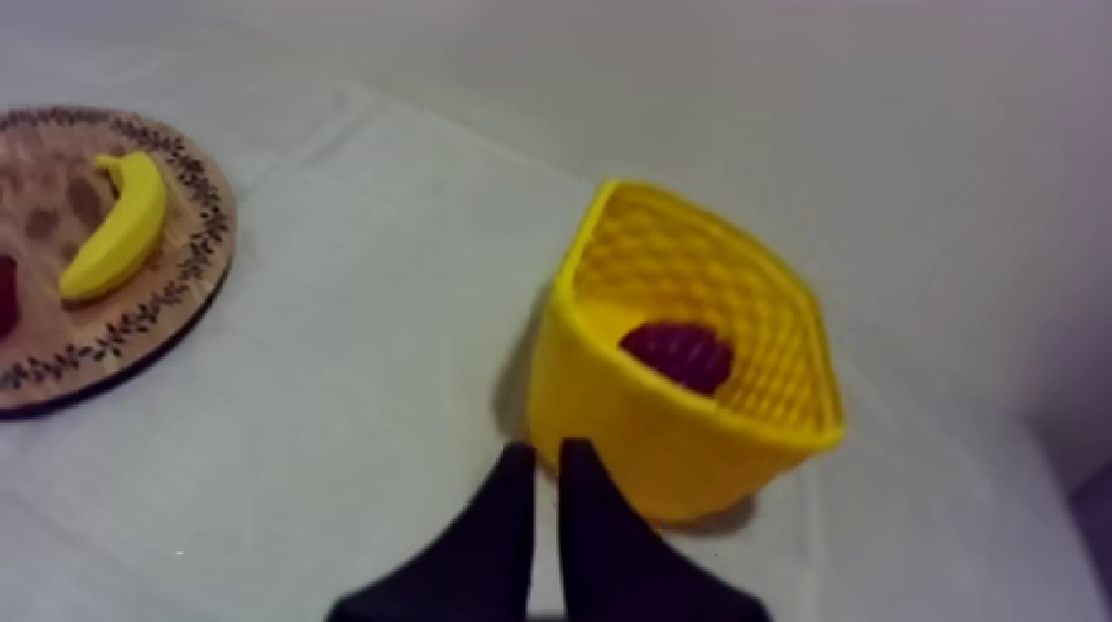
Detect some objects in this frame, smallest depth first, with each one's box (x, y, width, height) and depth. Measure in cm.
- yellow toy banana: [58, 152, 109, 151]; 31.1 cm
- round wooden plate: [0, 108, 237, 311]; 33.1 cm
- red toy fruit: [619, 321, 114, 76]; 41.2 cm
- yellow basket: [528, 180, 316, 341]; 47.7 cm

